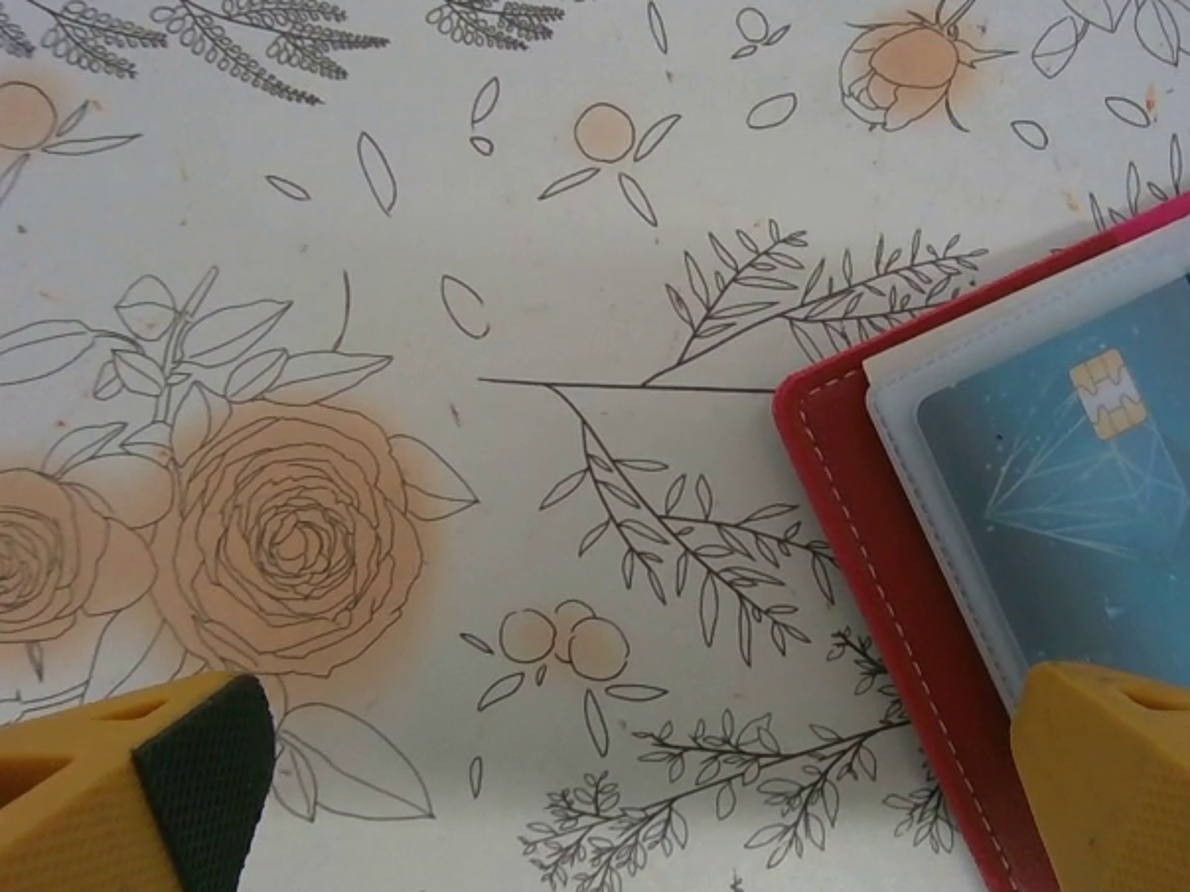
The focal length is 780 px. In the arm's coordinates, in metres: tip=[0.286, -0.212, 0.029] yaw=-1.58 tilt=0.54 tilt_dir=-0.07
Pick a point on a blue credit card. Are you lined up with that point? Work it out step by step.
Blue credit card: pixel (1098, 458)
Where the gripper would land: (634, 668)
Offset right in the image: about 0.065 m
Offset up in the image: about 0.030 m
Image right, in the arm's axes = (cos(yaw), sin(yaw)) = (cos(-1.58), sin(-1.58)) = (-0.009, -1.000)
Image up, in the arm's axes = (-sin(yaw), cos(yaw)) = (1.000, -0.009)
Move = offset right * image right + offset up * image up = 0.065 * (-0.009, -1.000) + 0.030 * (1.000, -0.009) = (0.029, -0.065) m
New position = tip + move = (0.286, -0.212) + (0.029, -0.065) = (0.315, -0.277) m
Distance to move = sqrt(0.029^2 + (-0.065)^2) = 0.071 m
Lined up (within 0.02 m)? 0.071 >= 0.02, so no
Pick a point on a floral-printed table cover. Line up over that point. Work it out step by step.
Floral-printed table cover: pixel (423, 261)
Where the gripper would land: (634, 668)
Offset right in the image: about -0.032 m
Offset up in the image: about 0.062 m
Image right, in the arm's axes = (cos(yaw), sin(yaw)) = (cos(-1.58), sin(-1.58)) = (-0.009, -1.000)
Image up, in the arm's axes = (-sin(yaw), cos(yaw)) = (1.000, -0.009)
Move = offset right * image right + offset up * image up = -0.032 * (-0.009, -1.000) + 0.062 * (1.000, -0.009) = (0.062, 0.031) m
New position = tip + move = (0.286, -0.212) + (0.062, 0.031) = (0.348, -0.181) m
Distance to move = sqrt(0.062^2 + 0.031^2) = 0.069 m
Lined up before the move (within 0.02 m)? 0.069 >= 0.02, so no
